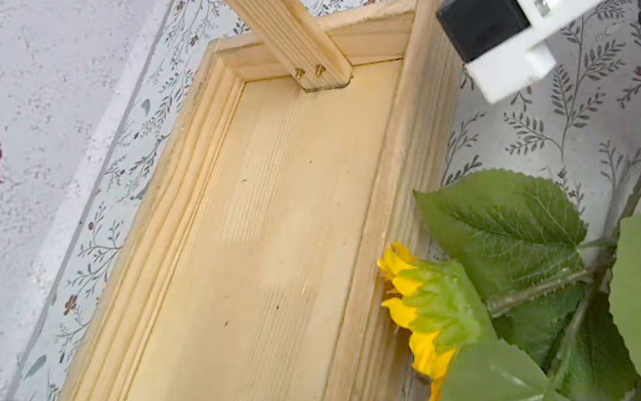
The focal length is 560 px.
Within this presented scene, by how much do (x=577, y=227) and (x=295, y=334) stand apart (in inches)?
7.59

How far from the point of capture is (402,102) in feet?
1.18

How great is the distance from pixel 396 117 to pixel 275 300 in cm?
15.1

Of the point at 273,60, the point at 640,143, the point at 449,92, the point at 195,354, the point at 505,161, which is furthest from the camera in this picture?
the point at 273,60

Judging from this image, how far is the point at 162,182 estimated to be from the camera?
0.47 meters

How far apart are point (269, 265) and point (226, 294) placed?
4.2 centimetres

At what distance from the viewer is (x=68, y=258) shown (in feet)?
2.07

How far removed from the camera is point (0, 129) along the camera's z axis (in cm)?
58.5

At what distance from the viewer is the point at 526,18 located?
21.4 centimetres

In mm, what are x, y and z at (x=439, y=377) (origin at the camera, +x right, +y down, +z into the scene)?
(53, 73, 269)

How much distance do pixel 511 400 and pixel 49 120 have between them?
0.57m

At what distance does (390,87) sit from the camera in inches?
16.87

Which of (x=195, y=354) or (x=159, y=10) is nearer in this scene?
(x=195, y=354)

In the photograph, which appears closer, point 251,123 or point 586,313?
point 586,313

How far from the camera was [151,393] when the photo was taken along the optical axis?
1.446ft

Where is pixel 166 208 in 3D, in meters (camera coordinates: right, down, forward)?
(-0.132, 0.004, 0.478)

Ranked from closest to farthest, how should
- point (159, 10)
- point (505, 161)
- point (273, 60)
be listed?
point (505, 161), point (273, 60), point (159, 10)

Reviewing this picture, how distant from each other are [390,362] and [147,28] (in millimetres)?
581

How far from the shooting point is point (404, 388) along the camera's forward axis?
33.4 centimetres

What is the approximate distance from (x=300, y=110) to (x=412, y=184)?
0.531 ft

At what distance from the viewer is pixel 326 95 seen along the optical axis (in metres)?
0.47

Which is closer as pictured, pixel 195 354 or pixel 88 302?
pixel 195 354

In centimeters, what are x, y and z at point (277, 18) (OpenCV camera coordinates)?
(-3.3, -12.8, 40.4)
